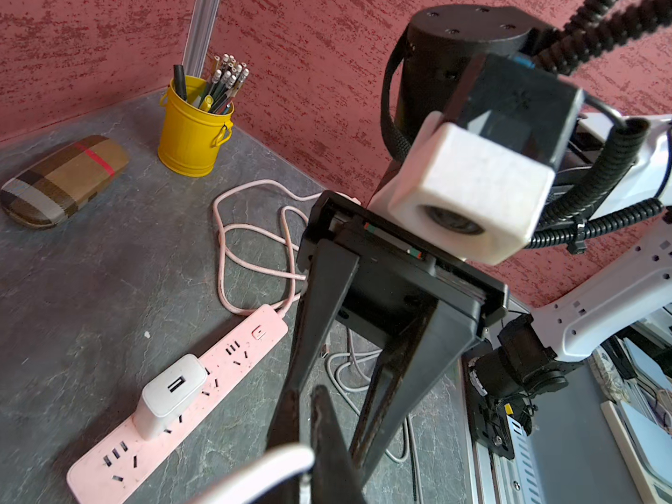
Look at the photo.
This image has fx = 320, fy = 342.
Input: How much jaw opening does the white charger at pixel (x=173, y=393) require?
A) 2.9 inches
B) 1.3 inches
C) 1.9 inches
Output: B
Input: Report the longest visible dimension of the plaid case at pixel (x=63, y=179).
A) 6.1 inches
B) 15.2 inches
C) 3.8 inches
D) 9.6 inches
Output: A
Input: Is the plaid case at pixel (x=63, y=179)'s width under 4.6 inches?
A) Yes
B) No
Output: A
Input: How far does the camera sit from the pink power strip at pixel (x=149, y=448)?
A) 10.1 inches
B) 4.7 inches
Output: A
Input: Does the white charger at pixel (x=173, y=393) or the plaid case at pixel (x=63, y=179) sit farther from the camera?
A) the plaid case
B) the white charger
Output: A
